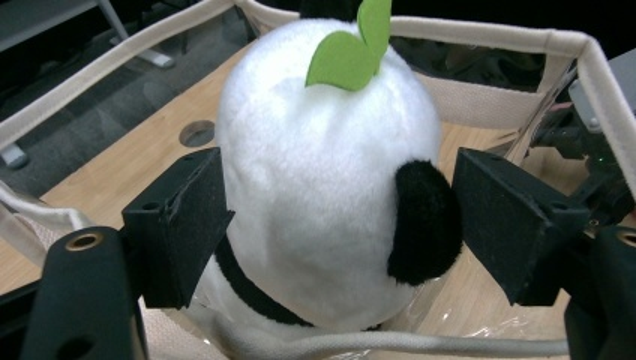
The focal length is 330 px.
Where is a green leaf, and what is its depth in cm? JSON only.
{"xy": [342, 66], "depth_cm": 9.9}
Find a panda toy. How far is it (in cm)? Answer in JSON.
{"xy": [345, 228], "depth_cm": 10.2}
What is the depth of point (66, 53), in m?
1.779
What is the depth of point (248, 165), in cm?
10.4
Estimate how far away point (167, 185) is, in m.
0.081
